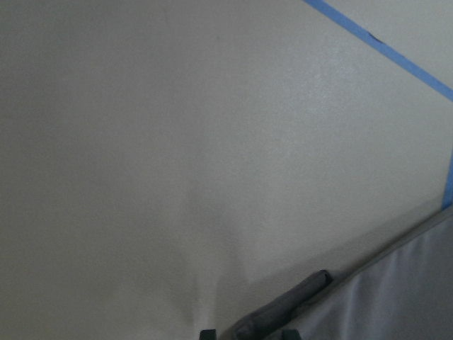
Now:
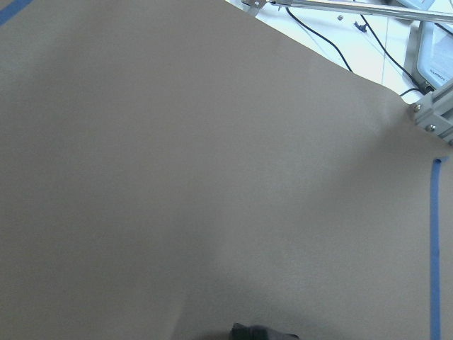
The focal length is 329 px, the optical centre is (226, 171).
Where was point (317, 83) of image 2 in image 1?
out of view
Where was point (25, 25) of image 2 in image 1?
out of view
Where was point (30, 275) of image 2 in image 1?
out of view
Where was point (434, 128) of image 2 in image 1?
out of view
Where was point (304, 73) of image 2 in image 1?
out of view
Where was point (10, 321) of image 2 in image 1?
out of view
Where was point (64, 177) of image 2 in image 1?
out of view
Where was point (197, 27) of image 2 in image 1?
out of view
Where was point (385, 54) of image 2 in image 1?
out of view
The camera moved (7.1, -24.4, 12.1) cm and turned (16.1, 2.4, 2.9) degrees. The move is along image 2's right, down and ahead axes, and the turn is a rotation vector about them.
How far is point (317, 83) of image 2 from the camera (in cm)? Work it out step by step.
Same point in image 1: out of view, so can't triangulate
Depth: about 33.4 cm
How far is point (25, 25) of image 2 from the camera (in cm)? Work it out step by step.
Same point in image 1: out of view, so can't triangulate
Depth: about 24.6 cm
